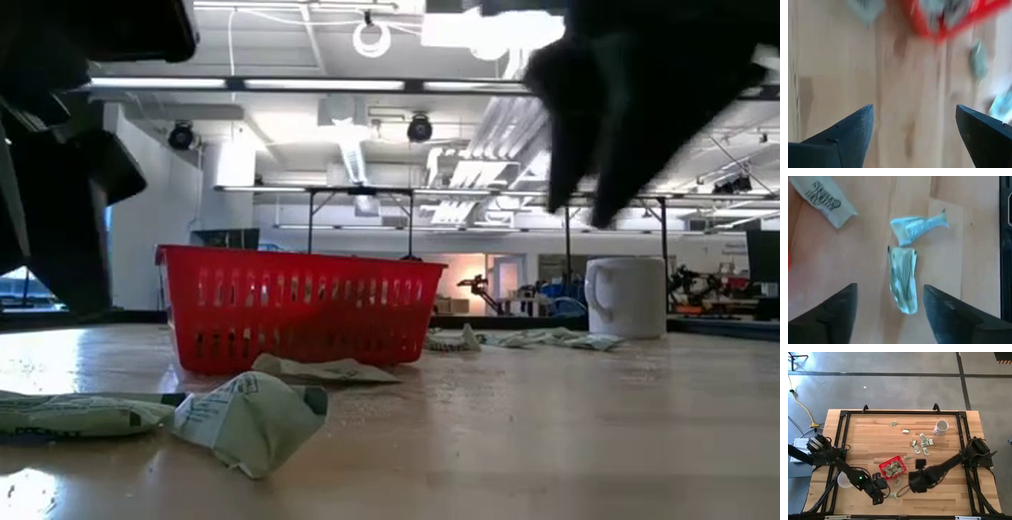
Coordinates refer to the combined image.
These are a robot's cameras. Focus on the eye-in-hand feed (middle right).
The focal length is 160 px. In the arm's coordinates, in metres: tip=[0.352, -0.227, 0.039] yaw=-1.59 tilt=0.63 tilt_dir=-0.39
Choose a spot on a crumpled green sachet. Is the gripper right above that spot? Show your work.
Crumpled green sachet: at (903, 279)
Where the gripper would land: (879, 295)
Error right in the image ~ 0.022 m
Error up in the image ~ 0.014 m
Image right, in the arm's axes = (cos(yaw), sin(yaw)) = (cos(-1.59), sin(-1.59)) = (-0.019, -1.000)
Image up, in the arm's axes = (-sin(yaw), cos(yaw)) = (1.000, -0.019)
Move = error right * image right + error up * image up = 0.022 * (-0.019, -1.000) + 0.014 * (1.000, -0.019) = (0.014, -0.022) m
New position = tip + move = (0.352, -0.227) + (0.014, -0.022) = (0.366, -0.249) m
Length of the move = sqrt(0.014**2 + (-0.022)**2) = 0.026 m
Lined up (within 0.02 m)? 0.026 >= 0.02, so no
